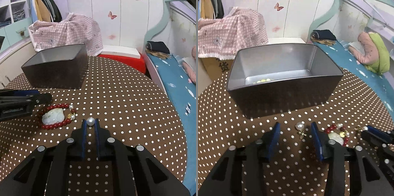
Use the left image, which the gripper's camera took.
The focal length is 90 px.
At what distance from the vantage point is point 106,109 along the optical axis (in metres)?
0.16

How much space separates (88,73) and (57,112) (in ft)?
0.41

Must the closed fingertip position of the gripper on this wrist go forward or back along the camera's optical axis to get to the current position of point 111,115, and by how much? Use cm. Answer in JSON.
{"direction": "forward", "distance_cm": 2.0}

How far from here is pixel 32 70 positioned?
160 millimetres

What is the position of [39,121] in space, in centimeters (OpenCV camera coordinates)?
(-10.3, 4.2, 13.8)

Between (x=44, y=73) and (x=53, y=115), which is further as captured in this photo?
(x=44, y=73)

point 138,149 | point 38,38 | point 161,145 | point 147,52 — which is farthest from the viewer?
point 147,52

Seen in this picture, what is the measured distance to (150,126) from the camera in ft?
0.43

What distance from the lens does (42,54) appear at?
0.664 feet

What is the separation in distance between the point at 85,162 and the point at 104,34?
1495mm

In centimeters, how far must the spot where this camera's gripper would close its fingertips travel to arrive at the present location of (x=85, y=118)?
2.1

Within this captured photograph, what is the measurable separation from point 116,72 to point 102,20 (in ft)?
4.28

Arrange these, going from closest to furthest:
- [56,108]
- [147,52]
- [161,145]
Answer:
[161,145]
[56,108]
[147,52]

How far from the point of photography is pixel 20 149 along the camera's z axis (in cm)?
10.1

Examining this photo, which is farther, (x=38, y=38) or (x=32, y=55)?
(x=32, y=55)

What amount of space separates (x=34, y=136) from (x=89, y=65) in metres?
0.22

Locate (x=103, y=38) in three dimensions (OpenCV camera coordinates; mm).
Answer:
(105, -909, 1223)

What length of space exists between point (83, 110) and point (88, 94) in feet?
0.12

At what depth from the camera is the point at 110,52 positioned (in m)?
1.09

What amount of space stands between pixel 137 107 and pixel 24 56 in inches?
38.57

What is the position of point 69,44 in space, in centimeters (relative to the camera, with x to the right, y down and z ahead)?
(-21.0, -42.1, 61.5)

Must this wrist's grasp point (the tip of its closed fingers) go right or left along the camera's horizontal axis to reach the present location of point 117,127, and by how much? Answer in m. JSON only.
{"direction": "right", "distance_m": 0.041}

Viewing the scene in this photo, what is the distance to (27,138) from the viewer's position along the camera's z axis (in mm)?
116

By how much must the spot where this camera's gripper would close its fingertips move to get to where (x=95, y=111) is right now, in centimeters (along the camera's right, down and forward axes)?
(0.6, -1.7, 2.6)

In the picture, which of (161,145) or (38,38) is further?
(38,38)

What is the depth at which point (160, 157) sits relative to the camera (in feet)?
0.31

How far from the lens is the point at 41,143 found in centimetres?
11.5
